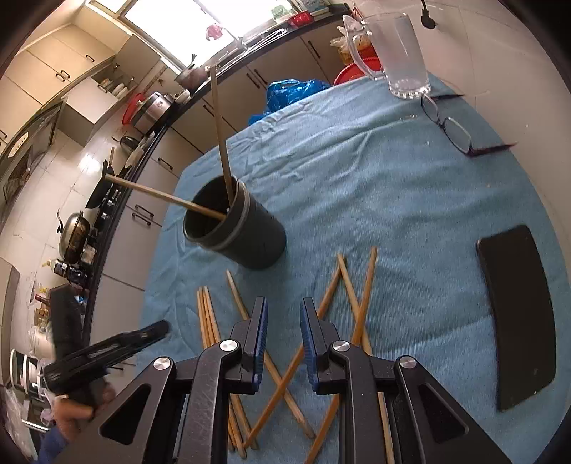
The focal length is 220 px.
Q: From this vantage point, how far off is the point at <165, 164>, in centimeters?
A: 123.0 centimeters
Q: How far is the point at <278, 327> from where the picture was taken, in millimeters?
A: 230 millimeters
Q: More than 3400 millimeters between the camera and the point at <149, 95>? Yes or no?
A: no
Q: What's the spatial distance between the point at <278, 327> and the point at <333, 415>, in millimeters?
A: 114 millimeters
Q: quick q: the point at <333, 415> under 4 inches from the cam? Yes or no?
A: no
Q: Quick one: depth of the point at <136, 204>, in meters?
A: 1.010 meters
